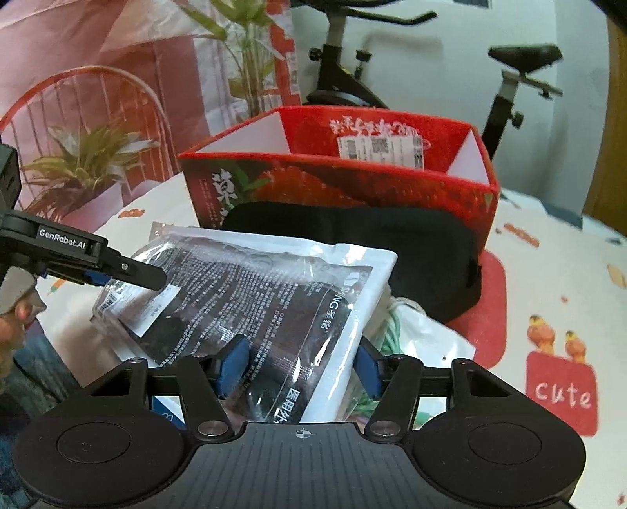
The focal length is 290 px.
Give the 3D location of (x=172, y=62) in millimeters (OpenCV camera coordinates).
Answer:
(-265, -440, 451)

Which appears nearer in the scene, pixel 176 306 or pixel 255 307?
pixel 255 307

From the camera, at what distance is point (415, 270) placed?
0.203 meters

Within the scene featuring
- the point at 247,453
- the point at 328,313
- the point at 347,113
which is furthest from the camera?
the point at 347,113

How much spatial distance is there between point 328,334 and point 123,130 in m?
0.549

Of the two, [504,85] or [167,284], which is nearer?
[167,284]

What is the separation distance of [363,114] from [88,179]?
0.477 metres

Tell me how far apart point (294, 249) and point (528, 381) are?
224 millimetres

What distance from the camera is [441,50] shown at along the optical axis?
77.2cm

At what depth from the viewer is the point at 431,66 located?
838 millimetres

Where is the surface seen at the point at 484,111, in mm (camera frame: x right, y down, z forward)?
(713, -626, 831)

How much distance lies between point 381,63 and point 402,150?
2.948 feet

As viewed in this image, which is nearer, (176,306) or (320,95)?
(176,306)

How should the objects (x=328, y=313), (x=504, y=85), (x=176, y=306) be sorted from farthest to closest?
(x=504, y=85), (x=176, y=306), (x=328, y=313)

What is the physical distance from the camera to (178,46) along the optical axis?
440 mm

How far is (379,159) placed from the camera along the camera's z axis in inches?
15.81

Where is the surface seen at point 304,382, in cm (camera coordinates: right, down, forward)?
(0.2, 4.8, 12.2)

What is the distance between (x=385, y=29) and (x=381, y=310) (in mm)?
1237

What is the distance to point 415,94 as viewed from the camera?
94.8cm

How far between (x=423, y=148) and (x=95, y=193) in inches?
21.95

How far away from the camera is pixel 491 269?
0.283 m

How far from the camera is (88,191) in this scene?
41.6cm
